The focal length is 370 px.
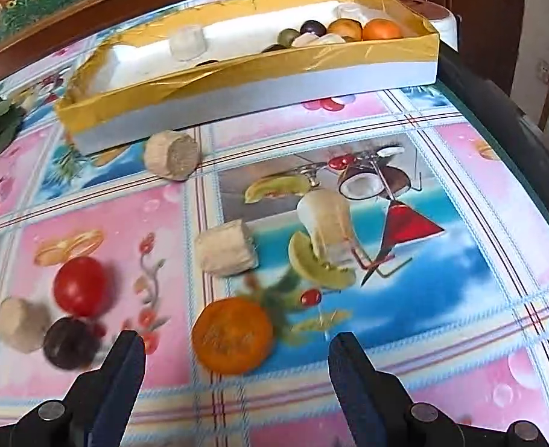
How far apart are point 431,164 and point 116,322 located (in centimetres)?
19.4

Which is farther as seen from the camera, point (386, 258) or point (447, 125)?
point (447, 125)

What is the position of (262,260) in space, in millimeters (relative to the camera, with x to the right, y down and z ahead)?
(-6, 18, 179)

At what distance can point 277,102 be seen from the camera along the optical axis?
0.256 m

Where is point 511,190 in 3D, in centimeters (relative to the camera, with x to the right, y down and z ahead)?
(13.9, -2.0, 18.3)

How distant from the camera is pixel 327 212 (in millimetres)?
193

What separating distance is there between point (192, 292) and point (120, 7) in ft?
3.804

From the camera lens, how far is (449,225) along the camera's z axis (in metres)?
0.176

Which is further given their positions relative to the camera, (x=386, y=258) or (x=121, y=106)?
(x=121, y=106)

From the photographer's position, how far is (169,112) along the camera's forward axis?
0.801ft

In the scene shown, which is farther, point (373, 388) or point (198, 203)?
point (198, 203)

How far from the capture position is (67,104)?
246mm

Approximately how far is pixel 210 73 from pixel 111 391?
0.201 meters

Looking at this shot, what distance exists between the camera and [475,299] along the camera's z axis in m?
0.148

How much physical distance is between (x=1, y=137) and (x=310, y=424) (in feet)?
1.347

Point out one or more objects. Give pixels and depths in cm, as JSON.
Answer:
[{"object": "yellow-rimmed box", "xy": [241, 96], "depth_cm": 24.4}, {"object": "dark plum", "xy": [71, 342], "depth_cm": 14.4}, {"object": "orange", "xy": [231, 334], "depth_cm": 12.9}, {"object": "red tomato", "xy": [80, 286], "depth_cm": 15.6}]

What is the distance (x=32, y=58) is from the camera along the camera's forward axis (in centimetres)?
98.6

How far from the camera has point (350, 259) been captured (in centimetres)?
17.2
